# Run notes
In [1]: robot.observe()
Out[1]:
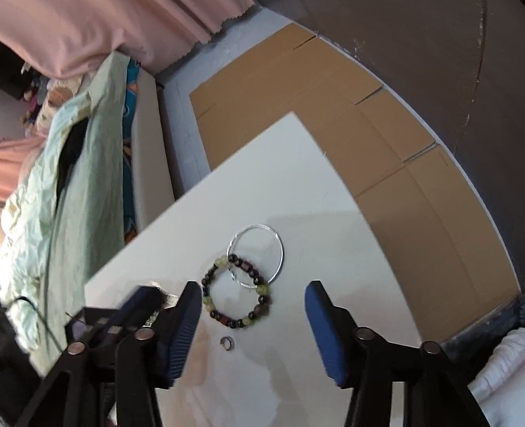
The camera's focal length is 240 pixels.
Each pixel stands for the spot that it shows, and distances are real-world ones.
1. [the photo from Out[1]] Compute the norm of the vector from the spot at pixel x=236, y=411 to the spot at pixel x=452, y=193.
approximately 62.6 centimeters
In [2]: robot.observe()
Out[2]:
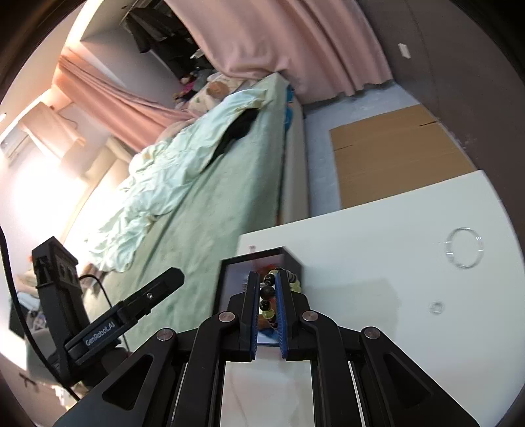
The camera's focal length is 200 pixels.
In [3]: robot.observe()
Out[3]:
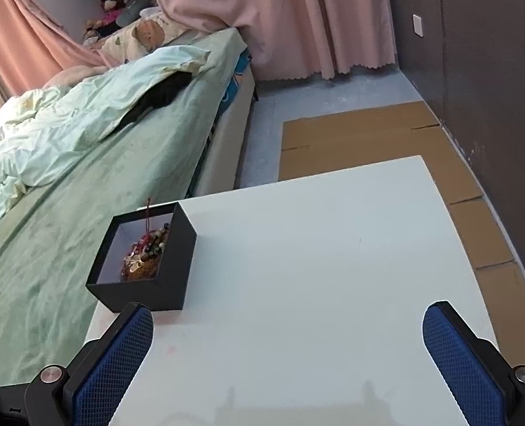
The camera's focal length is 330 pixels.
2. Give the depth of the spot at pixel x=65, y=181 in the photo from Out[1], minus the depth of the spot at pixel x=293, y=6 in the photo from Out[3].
-82.8 centimeters
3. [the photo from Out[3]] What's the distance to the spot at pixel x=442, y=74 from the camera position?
approximately 99.9 centimeters
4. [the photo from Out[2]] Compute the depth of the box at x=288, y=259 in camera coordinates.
approximately 24.0 centimeters
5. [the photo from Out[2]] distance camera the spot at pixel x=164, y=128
approximately 166.8 centimeters
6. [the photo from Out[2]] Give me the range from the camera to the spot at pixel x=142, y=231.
approximately 78.1 centimeters
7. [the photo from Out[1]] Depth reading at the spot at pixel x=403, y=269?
approximately 49.0 centimeters
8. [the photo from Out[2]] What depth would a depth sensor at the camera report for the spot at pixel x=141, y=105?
approximately 138.9 centimeters
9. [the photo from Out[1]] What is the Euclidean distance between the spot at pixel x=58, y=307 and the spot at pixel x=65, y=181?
approximately 38.5 centimeters
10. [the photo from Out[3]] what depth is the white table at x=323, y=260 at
approximately 33.3 centimeters
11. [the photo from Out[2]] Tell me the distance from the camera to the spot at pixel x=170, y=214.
approximately 66.5 centimeters
